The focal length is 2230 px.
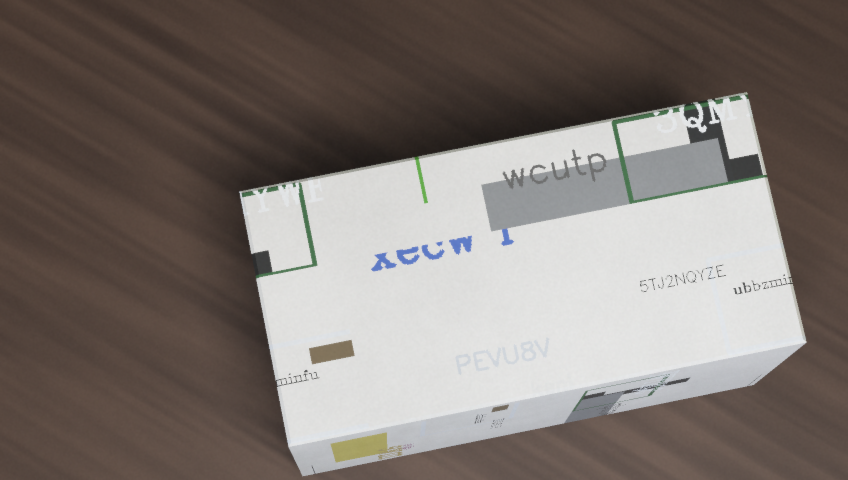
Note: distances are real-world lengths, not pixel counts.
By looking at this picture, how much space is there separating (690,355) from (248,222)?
0.343 feet

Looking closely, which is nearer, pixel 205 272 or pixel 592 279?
pixel 592 279

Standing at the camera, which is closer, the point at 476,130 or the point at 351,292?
the point at 351,292

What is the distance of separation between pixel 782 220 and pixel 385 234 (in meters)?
0.13

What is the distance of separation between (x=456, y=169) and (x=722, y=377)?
0.291ft

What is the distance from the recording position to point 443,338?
0.50 meters

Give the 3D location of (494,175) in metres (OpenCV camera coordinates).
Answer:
(0.016, -0.015, 0.510)

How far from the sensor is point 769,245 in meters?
0.51

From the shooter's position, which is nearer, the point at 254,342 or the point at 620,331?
the point at 620,331

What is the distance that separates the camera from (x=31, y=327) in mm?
580

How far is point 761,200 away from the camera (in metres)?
0.51

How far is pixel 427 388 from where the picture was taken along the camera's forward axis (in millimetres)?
500

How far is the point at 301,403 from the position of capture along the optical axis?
49.9cm

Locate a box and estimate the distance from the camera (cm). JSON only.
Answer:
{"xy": [521, 283], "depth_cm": 50.5}

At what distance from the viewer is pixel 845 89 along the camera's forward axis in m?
0.59

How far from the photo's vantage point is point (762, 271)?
50.6 centimetres

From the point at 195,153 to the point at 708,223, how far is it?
0.15 m

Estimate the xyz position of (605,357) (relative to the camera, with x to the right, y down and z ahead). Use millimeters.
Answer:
(41, 27, 502)
